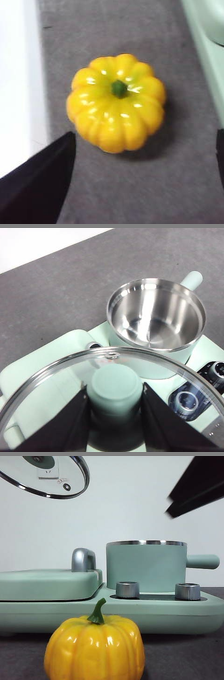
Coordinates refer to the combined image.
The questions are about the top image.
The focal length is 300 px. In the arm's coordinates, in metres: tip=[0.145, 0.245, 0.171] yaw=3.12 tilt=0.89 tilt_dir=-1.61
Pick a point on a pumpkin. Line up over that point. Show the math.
Pumpkin: at (117, 103)
Spot straight below the gripper: (140, 193)
Error right in the image ≈ -0.019 m
Error up in the image ≈ 0.058 m
Image right, in the arm's axes = (cos(yaw), sin(yaw)) = (cos(3.12), sin(3.12)) = (-1.000, 0.022)
Image up, in the arm's axes = (-sin(yaw), cos(yaw)) = (-0.022, -1.000)
Move = error right × image right + error up × image up = -0.019 × (-1.000, 0.022) + 0.058 × (-0.022, -1.000) = (0.018, -0.058) m
Target = tip + move = (0.145, 0.245) + (0.018, -0.058) = (0.163, 0.187) m
Distance to move = √(0.018² + (-0.058)²) = 0.061 m
Lined up before moving (within 0.02 m)? 0.061 ≥ 0.02, so no
